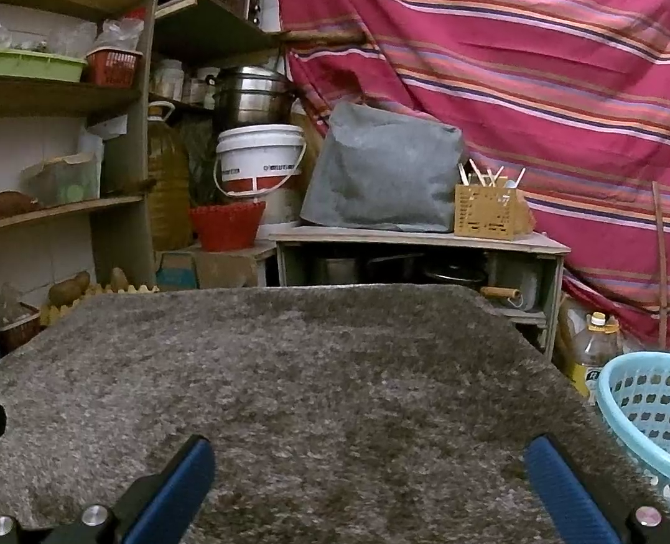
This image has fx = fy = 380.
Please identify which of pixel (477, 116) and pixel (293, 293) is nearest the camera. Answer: pixel (293, 293)
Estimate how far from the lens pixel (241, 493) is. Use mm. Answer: 202
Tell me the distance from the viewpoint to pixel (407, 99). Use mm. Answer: 1230
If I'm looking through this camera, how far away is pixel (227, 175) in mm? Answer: 1221
